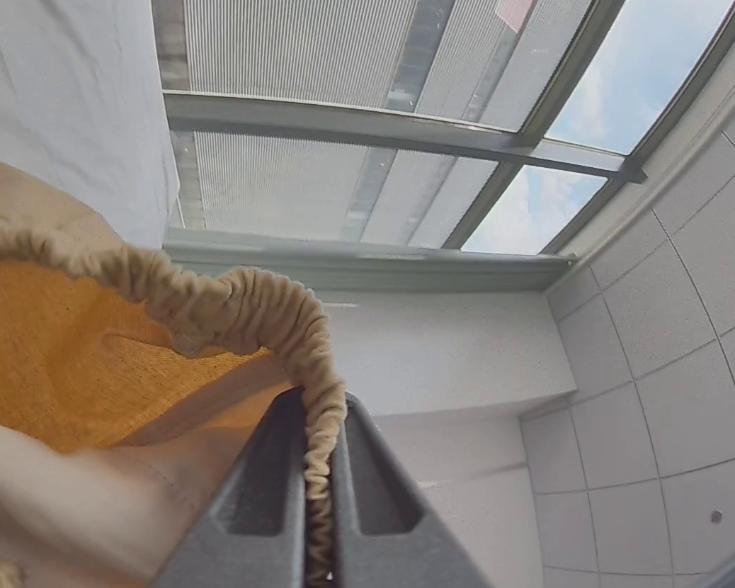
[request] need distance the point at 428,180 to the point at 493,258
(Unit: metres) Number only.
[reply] 0.81
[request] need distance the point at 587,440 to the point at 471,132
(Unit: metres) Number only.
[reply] 2.26
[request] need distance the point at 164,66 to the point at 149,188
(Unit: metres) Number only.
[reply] 0.50
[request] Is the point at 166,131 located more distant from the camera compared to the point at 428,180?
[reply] no
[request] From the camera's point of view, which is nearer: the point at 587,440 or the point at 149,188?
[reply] point at 149,188
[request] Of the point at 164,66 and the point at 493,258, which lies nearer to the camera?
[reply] point at 164,66
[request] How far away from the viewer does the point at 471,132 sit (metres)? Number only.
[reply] 1.56
